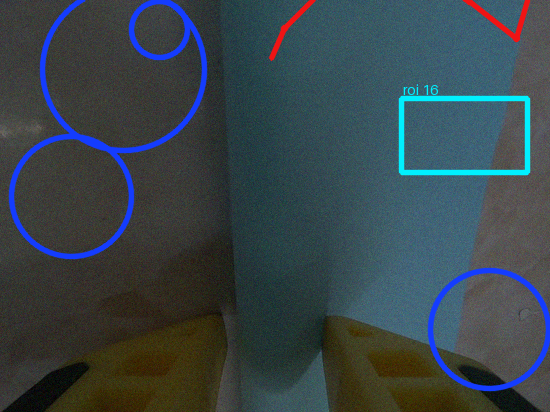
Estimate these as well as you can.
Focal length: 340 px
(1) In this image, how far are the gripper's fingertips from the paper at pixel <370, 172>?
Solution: 0.05 meters
